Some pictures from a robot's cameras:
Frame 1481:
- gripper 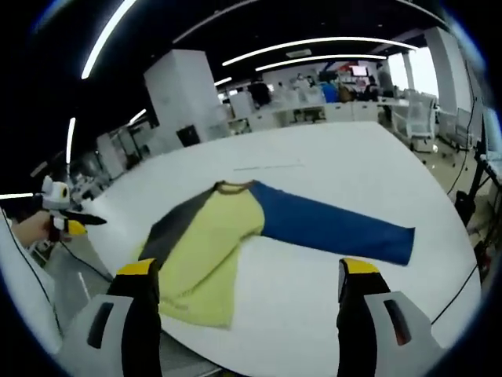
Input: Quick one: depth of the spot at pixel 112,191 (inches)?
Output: 45.2 inches
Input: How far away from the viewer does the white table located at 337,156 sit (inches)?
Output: 20.6 inches
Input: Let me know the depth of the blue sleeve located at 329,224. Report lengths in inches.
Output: 11.5 inches
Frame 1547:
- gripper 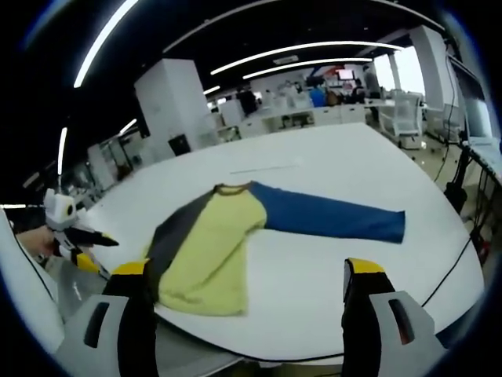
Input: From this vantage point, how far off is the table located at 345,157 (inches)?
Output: 20.9 inches
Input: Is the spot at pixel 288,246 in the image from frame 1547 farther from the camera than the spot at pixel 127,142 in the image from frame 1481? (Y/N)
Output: N
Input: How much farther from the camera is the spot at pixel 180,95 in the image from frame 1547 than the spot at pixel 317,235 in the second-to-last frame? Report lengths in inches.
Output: 92.2 inches
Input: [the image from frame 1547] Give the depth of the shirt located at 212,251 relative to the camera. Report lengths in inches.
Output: 12.8 inches
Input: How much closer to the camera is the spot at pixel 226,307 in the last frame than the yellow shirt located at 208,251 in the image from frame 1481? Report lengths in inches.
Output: 4.1 inches
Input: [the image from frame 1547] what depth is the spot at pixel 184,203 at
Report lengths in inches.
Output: 22.7 inches
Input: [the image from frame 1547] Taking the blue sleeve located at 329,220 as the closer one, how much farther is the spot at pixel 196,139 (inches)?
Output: 106.0 inches
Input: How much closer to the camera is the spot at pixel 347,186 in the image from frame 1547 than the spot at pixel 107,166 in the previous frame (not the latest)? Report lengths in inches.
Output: 156.3 inches
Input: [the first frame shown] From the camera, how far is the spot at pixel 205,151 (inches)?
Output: 43.0 inches
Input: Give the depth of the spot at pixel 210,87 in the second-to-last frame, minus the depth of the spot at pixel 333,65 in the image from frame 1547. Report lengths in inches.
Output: -42.3 inches
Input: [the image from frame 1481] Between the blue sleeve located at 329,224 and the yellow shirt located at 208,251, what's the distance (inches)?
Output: 9.7 inches
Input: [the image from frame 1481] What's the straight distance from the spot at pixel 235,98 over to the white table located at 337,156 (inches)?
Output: 91.6 inches
